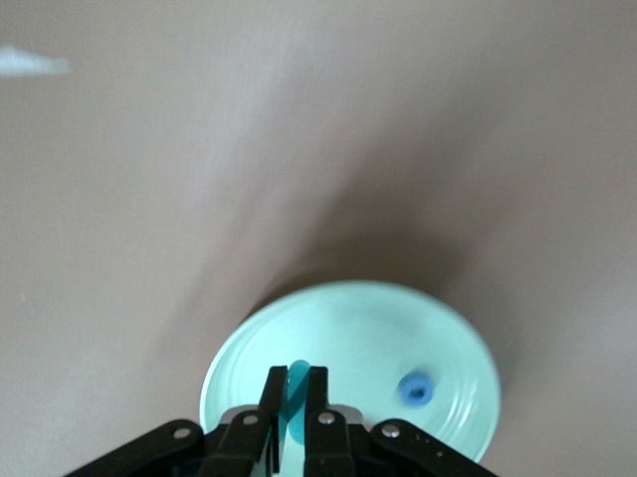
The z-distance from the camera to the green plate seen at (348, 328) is 25.6 centimetres.
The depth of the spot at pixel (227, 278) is 24.8 centimetres.
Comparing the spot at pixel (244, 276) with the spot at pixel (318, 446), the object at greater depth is the spot at pixel (244, 276).
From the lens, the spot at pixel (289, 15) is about 20.3 centimetres away.
